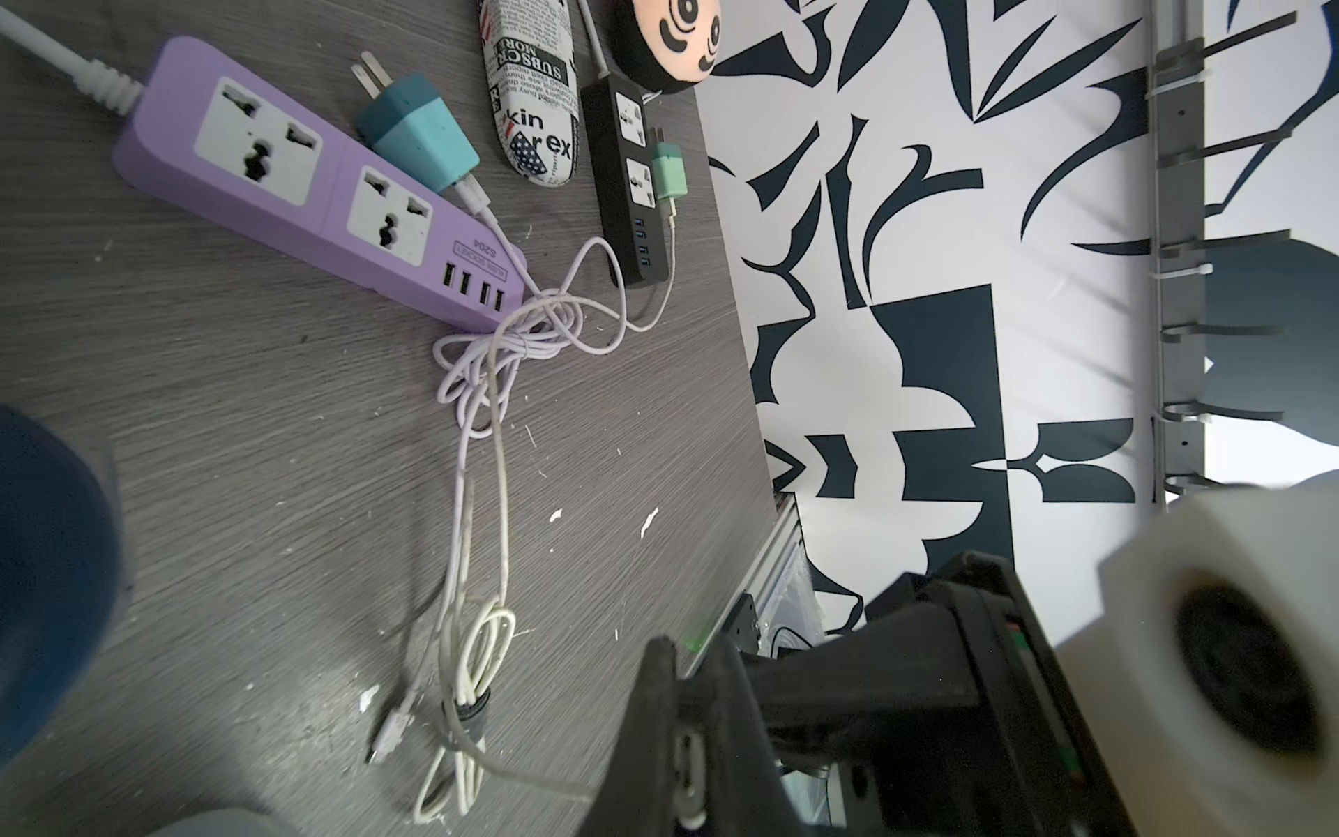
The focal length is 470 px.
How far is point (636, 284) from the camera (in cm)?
41.6
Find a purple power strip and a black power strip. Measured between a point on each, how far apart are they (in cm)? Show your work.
Purple power strip: at (220, 146), depth ≈ 17.1 cm
Black power strip: at (611, 100), depth ≈ 38.5 cm
Gap in the image plane ≈ 18.3 cm
Depth gap = 38.5 - 17.1 = 21.4 cm
Distance = sqrt(gap in the image plane^2 + depth gap^2) = sqrt(18.3^2 + 21.4^2) = 28.2 cm
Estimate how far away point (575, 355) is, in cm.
36.5
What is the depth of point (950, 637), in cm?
10.9
